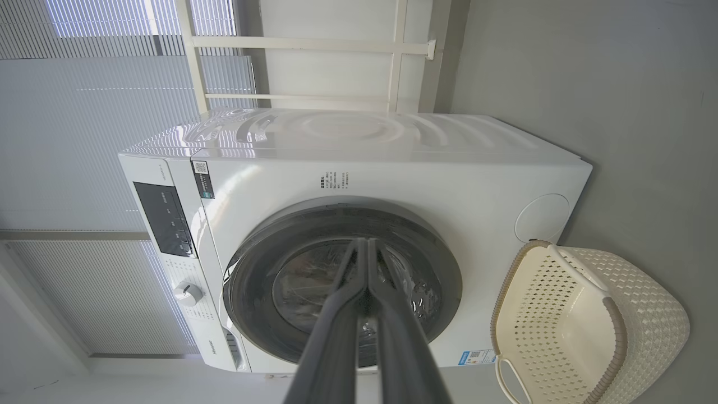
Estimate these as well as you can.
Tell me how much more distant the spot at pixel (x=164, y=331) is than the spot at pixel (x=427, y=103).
about 677 mm
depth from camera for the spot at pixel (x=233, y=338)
about 607 mm
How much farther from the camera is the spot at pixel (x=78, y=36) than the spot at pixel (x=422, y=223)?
about 511 mm
